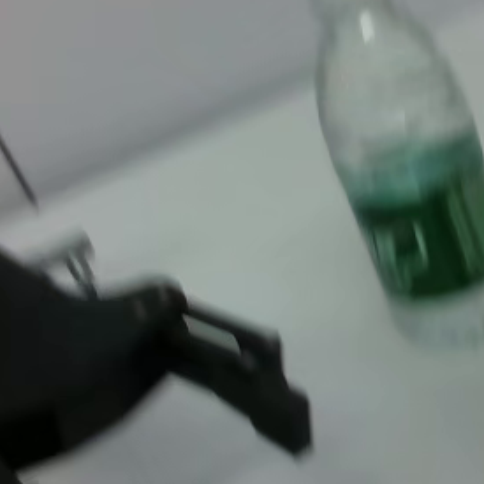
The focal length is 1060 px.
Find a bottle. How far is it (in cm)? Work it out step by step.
Position in the image: (396, 120)
Endpoints: (334, 166), (473, 120)
Apparent span = sqrt((473 - 334)**2 + (166 - 120)**2) = 146 px
Actual span ~ 5.7 cm
Distance from the camera = focal length * actual span / apparent span = 1060 * 5.7 / 146 = 41.4 cm
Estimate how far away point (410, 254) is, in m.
0.43
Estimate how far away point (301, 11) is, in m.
0.82
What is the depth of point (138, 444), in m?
0.46
